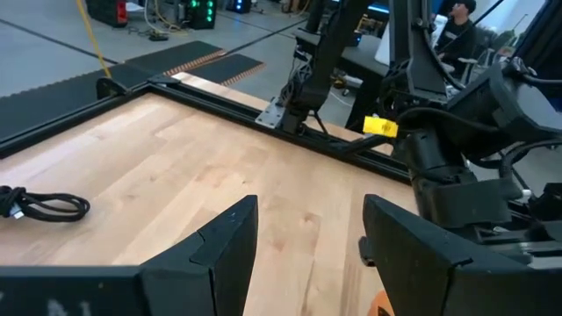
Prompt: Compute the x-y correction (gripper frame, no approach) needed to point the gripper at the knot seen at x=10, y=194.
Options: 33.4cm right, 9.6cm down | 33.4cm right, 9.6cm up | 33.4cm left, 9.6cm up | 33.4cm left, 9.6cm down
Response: 33.4cm left, 9.6cm down

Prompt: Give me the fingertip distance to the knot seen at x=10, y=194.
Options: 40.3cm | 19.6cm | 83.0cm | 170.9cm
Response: 40.3cm

